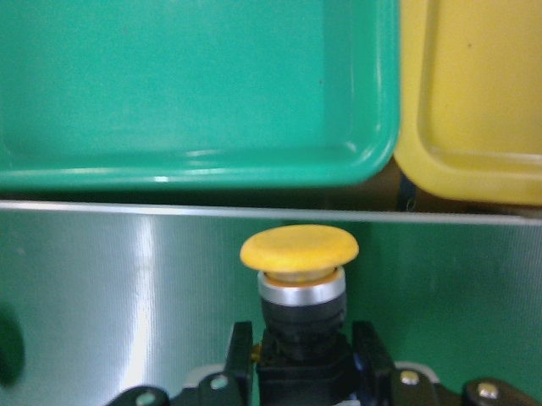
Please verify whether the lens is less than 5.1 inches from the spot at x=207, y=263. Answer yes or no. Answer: No
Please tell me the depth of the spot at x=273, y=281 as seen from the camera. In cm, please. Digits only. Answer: 13.5
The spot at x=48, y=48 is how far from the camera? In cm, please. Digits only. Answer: 23.2
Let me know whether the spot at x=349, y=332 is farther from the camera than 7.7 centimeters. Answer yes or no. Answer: Yes
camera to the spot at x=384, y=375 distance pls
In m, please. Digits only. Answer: 0.117
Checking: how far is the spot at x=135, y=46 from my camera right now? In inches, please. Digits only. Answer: 8.9
